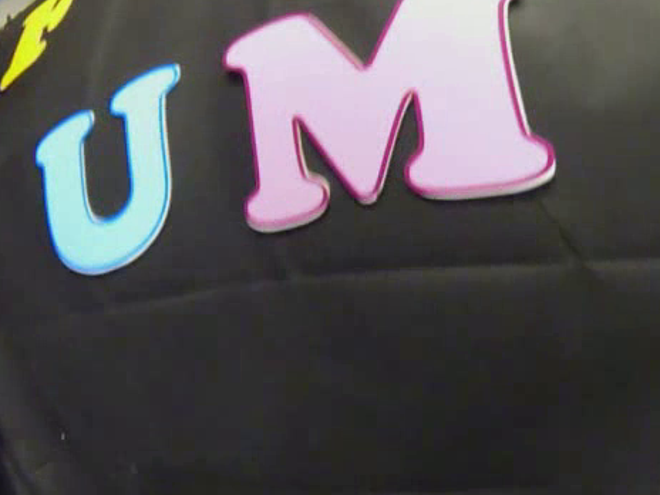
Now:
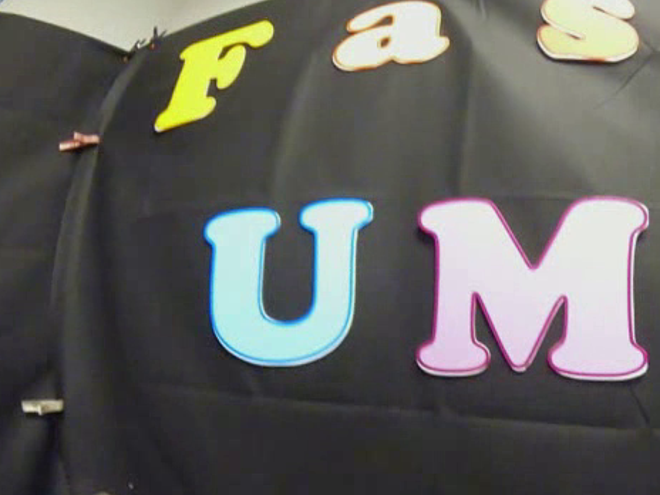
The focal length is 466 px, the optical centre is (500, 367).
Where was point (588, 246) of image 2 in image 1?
[438, 25]
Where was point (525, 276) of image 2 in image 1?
[356, 80]
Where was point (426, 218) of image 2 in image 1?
[231, 55]
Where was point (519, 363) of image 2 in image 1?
[368, 191]
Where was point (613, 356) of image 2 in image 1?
[500, 158]
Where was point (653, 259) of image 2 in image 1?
[543, 29]
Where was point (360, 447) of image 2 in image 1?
[221, 343]
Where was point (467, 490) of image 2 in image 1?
[351, 375]
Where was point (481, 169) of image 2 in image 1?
out of view
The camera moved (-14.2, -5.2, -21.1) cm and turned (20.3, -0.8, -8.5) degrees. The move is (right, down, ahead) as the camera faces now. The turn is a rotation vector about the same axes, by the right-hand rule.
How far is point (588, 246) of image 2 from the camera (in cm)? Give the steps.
Match in image 1: (438, 25)
Lens distortion: too large to triangulate
Depth ≈ 70.5 cm
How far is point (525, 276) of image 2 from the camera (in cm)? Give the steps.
Match in image 1: (356, 80)
Lens distortion: too large to triangulate
Depth ≈ 71.8 cm
